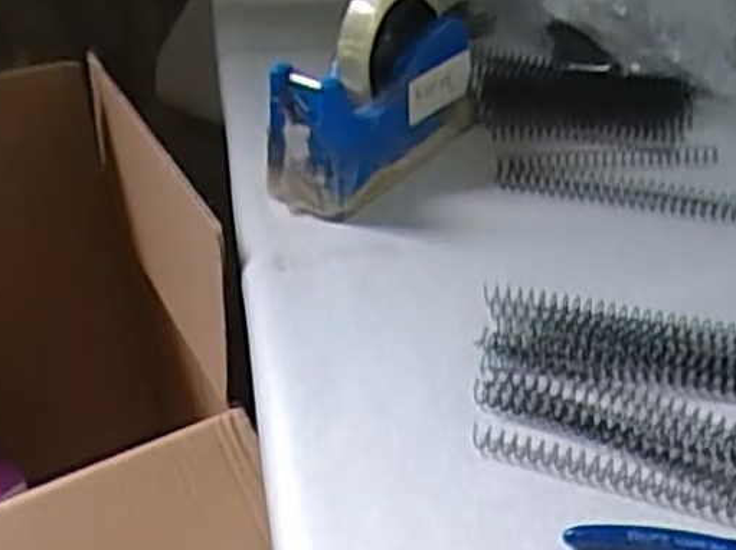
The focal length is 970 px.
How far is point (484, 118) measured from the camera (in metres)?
0.704

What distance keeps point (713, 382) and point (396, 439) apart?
0.548 feet

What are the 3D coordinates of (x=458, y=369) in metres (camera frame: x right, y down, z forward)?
(0.047, 0.048, 0.494)

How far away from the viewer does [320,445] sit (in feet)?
1.496

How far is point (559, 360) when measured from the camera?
1.626 feet

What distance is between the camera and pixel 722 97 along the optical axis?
66.1 cm

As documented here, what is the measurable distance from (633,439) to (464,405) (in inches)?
3.25

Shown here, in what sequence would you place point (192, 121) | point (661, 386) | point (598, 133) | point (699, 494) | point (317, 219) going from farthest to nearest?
point (192, 121) → point (598, 133) → point (317, 219) → point (661, 386) → point (699, 494)

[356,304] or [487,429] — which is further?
[356,304]

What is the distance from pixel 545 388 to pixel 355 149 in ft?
0.667

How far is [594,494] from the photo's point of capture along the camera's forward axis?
432mm

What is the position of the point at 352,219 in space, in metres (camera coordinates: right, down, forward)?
(-0.009, -0.034, 0.608)

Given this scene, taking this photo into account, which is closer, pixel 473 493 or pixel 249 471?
pixel 473 493

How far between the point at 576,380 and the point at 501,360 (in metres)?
0.040

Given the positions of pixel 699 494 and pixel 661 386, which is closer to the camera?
pixel 699 494

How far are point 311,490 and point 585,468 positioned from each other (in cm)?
12.6

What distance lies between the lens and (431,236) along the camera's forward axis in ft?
1.965

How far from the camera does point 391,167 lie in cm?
63.3

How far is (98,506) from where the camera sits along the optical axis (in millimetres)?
606

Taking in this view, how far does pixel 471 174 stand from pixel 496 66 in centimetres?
17.4

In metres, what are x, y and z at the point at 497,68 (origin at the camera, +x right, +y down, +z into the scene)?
(0.105, -0.166, 0.780)

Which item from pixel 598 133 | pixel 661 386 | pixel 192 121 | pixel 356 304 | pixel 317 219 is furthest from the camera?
pixel 192 121

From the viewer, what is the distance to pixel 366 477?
0.434m
